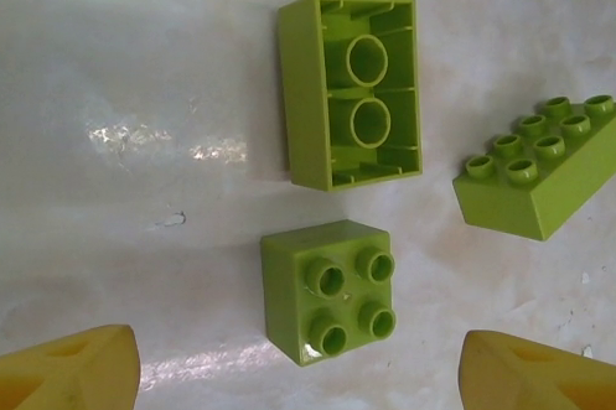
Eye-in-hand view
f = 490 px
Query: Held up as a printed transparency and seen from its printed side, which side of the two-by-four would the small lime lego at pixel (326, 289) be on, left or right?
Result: left
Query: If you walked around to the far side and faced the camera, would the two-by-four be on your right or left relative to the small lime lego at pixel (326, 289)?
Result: left
